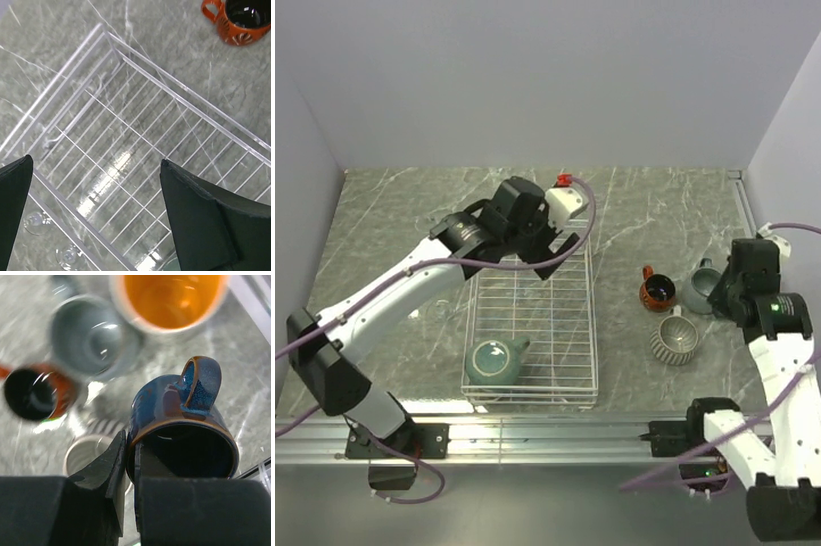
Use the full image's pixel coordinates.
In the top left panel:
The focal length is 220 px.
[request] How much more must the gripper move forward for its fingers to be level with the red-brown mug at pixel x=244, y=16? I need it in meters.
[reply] 0.308 m.
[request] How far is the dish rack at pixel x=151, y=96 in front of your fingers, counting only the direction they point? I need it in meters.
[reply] 0.236 m.
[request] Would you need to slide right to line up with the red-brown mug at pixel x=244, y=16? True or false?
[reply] True.
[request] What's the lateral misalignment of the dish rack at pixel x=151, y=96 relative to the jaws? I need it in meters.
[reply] 0.089 m right.
